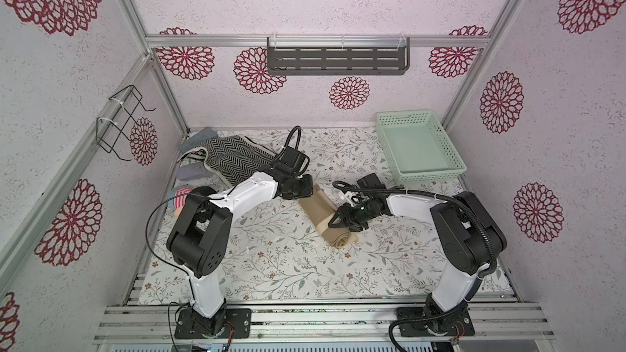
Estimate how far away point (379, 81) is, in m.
1.103
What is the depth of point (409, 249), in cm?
89.2
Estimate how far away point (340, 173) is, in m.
1.090
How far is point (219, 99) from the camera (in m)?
1.153
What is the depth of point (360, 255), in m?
0.883
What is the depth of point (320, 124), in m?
1.269
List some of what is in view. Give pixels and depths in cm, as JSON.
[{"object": "grey blue eraser block", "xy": [207, 134], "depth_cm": 118.6}, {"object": "lilac pencil case", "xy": [190, 171], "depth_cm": 107.3}, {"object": "mint green plastic basket", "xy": [417, 147], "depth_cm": 117.6}]
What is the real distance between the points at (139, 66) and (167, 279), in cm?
69.2
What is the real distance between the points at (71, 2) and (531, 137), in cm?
129.2
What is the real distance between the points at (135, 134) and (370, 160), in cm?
87.3
